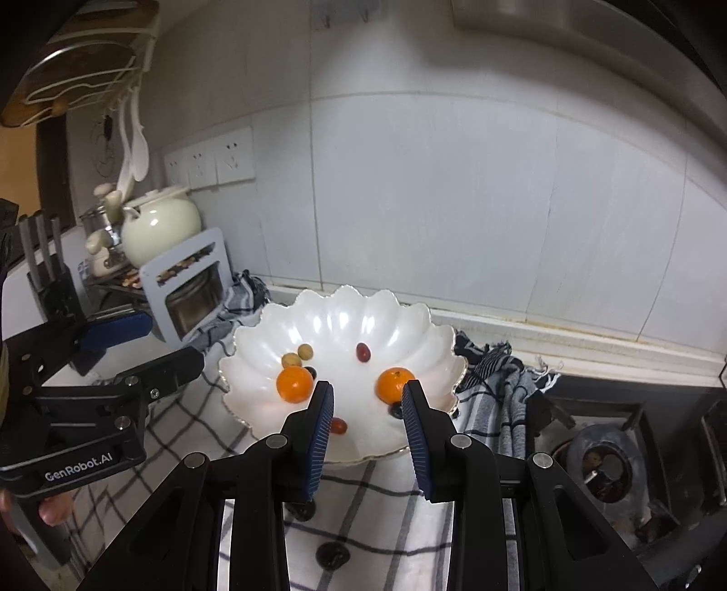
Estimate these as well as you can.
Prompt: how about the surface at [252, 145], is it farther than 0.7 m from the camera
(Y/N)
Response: N.

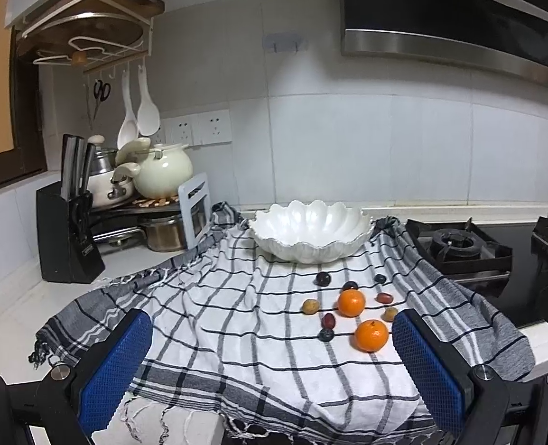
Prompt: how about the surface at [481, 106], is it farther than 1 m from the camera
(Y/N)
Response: N.

